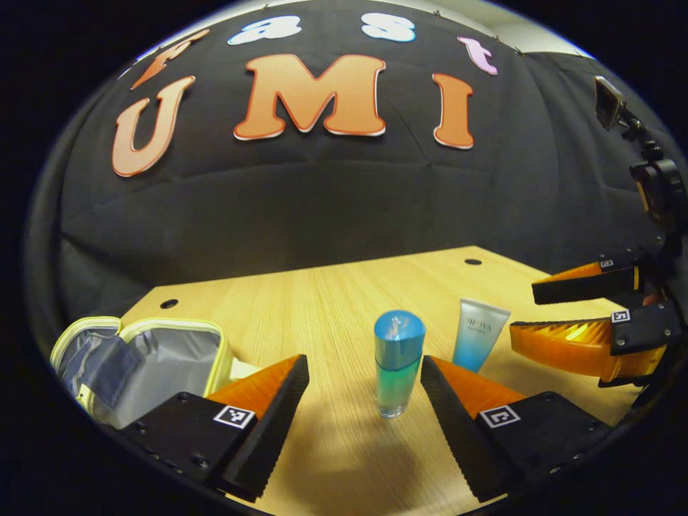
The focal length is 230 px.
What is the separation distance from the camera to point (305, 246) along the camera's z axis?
24.43 inches

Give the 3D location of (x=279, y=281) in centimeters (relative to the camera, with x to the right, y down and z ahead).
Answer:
(-17.1, 6.8, 58.3)

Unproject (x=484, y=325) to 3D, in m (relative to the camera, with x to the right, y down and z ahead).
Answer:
(0.138, 0.076, 0.187)

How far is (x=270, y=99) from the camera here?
41.6cm

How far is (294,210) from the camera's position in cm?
56.8

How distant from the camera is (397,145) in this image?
55.1 centimetres

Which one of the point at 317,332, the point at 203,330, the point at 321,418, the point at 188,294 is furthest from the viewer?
the point at 188,294

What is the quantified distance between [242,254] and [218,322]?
0.793 ft

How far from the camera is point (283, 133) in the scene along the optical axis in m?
0.477

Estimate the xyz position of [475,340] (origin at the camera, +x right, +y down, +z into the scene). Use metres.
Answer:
(0.134, 0.098, 0.194)

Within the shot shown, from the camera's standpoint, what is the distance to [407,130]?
53.4 centimetres

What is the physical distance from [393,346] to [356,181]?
535 millimetres

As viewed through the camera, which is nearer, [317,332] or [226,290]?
[317,332]

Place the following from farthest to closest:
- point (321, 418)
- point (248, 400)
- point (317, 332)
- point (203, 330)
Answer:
1. point (317, 332)
2. point (203, 330)
3. point (321, 418)
4. point (248, 400)

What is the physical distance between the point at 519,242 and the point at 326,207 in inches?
32.18

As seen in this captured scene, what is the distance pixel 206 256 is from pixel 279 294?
25.0 cm

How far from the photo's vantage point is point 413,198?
638mm

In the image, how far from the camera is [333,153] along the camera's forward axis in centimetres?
53.3

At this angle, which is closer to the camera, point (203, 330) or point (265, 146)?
point (203, 330)

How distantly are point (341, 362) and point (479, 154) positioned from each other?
0.815 metres

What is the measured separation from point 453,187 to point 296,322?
2.121 ft

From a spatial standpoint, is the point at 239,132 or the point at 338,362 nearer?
the point at 338,362

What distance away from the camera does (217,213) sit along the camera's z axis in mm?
516
